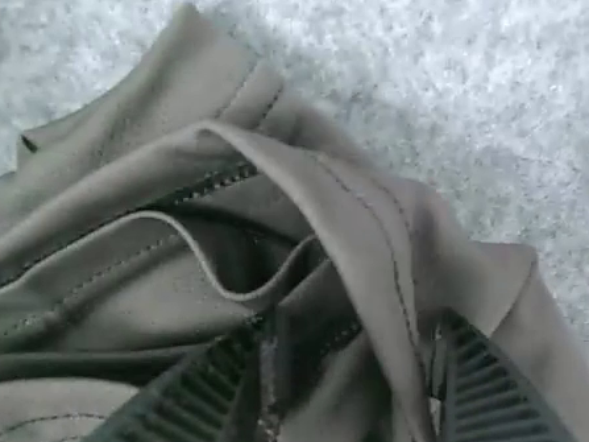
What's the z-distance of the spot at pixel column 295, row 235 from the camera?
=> 14 centimetres
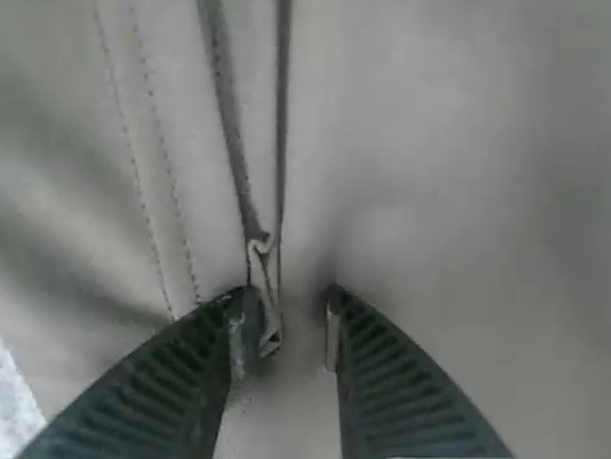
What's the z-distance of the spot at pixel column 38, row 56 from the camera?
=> 10 centimetres
